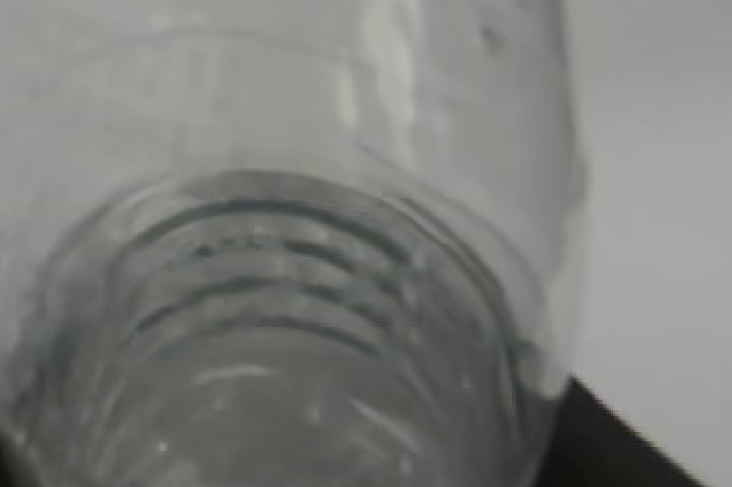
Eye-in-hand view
* **fingertips to the bottle at pixel (270, 177):** 12.0cm.
